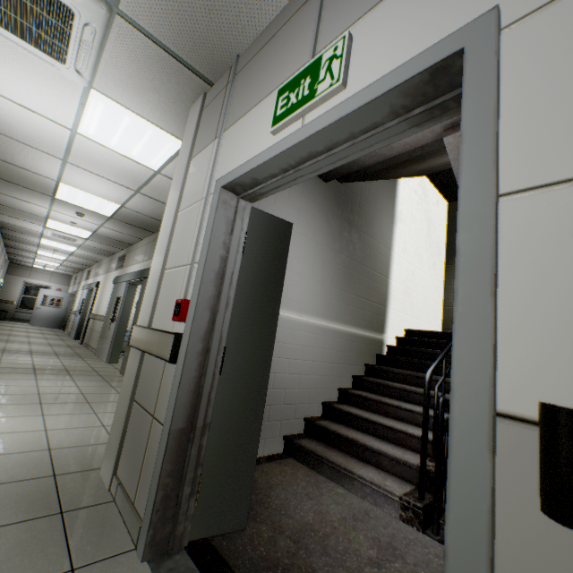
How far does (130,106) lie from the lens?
2922 millimetres

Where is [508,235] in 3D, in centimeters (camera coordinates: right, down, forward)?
(51, -12, 66)

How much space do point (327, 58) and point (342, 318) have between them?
3134 mm

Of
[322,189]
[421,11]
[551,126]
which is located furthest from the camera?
[322,189]

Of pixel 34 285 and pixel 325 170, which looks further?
pixel 34 285

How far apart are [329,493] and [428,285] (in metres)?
4.85

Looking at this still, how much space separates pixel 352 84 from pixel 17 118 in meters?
4.27

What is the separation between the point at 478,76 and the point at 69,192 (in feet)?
21.4

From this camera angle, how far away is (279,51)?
1747 millimetres

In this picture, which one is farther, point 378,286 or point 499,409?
point 378,286

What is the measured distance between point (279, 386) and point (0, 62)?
410 cm

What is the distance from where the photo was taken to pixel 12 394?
12.2 feet

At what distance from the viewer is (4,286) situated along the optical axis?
54.4 ft

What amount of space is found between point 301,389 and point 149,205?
4.33 metres

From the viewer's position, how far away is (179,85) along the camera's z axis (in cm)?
258

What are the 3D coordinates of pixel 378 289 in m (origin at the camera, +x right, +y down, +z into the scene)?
(1.50, 0.05, 4.68)

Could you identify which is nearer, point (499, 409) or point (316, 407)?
point (499, 409)

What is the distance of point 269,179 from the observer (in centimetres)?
167

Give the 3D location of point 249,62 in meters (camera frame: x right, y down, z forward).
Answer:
(-0.27, -1.61, 2.06)

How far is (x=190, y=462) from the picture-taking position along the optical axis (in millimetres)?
1606

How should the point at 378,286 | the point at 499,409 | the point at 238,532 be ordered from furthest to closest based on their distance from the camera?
the point at 378,286
the point at 238,532
the point at 499,409

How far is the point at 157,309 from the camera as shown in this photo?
2.23 metres

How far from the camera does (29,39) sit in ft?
7.52
